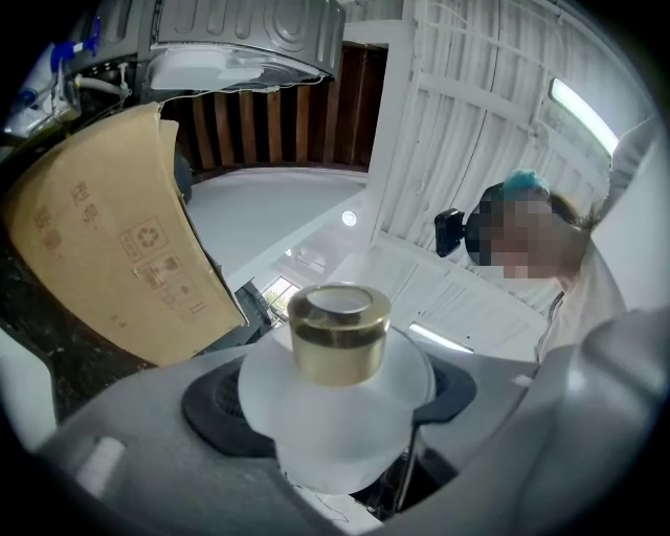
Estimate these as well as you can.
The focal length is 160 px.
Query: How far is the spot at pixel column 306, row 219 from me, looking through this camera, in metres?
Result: 0.96
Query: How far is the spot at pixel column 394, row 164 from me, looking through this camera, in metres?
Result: 1.26
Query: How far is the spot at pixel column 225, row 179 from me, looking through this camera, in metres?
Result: 1.55
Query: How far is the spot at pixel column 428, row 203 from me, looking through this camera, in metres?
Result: 1.49
